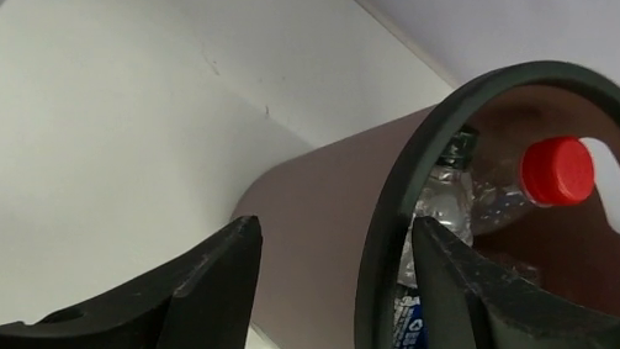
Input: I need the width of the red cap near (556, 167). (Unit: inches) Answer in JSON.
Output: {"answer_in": 1.4}
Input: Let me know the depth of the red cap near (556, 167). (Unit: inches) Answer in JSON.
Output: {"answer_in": 8.6}
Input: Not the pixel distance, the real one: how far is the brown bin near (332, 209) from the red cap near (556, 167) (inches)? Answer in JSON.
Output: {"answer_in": 4.1}
